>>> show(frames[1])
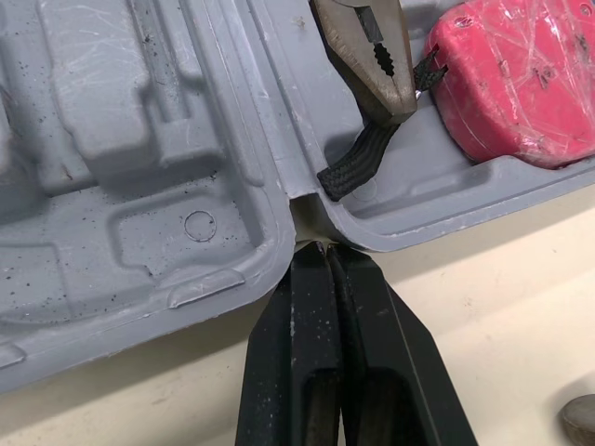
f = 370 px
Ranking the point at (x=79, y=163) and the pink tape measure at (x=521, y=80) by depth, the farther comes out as the pink tape measure at (x=521, y=80).
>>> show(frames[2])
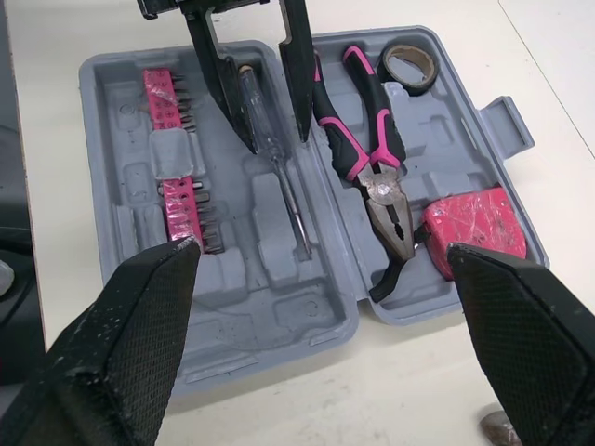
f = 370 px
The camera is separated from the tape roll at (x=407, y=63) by 0.270 m.
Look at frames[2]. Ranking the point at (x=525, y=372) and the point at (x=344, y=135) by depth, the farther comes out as the point at (x=344, y=135).
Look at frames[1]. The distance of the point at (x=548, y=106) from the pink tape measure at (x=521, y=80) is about 0.011 m.
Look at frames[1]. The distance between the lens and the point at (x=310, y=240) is 0.104 m.
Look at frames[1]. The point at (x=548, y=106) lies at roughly 0.105 m from the camera.
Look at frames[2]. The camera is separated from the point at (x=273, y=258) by 0.198 m.
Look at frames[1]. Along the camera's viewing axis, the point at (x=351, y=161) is 0.091 m out.
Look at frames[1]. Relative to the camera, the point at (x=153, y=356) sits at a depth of 0.088 m.
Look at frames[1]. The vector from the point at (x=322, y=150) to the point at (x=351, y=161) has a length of 0.008 m.
